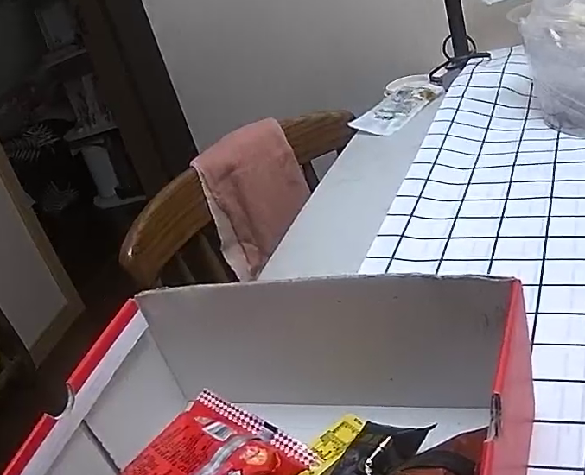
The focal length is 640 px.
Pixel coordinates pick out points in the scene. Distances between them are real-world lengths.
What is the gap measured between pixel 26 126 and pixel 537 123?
327.2cm

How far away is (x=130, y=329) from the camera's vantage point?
45.7 cm

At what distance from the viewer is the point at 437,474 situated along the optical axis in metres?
0.283

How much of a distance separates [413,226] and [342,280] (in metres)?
0.264

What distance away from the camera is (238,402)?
1.607ft

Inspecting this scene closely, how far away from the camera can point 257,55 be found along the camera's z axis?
126.1 centimetres

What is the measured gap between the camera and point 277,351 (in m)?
0.448

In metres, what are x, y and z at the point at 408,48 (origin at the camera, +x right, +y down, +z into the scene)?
(0.203, -0.354, 1.144)

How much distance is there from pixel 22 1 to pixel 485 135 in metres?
3.098

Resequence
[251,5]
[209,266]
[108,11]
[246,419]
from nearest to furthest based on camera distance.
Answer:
1. [246,419]
2. [209,266]
3. [251,5]
4. [108,11]

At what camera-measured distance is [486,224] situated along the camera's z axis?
2.011ft

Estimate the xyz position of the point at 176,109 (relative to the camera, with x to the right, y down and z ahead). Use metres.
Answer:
(-0.545, -0.610, 2.954)

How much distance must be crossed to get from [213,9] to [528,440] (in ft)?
3.606

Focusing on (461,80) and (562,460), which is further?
(461,80)

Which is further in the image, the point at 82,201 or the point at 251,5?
the point at 82,201

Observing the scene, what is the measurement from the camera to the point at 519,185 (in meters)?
0.662

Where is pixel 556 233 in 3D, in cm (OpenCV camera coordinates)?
(24.4, -0.9, 56.7)

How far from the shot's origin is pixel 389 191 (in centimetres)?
73.0

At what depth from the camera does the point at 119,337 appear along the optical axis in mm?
445

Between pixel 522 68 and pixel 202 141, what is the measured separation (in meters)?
0.739

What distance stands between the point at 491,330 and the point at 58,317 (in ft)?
6.956

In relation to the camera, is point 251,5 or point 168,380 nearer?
point 168,380

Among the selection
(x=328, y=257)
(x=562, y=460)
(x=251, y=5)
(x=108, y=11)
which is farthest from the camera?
(x=108, y=11)
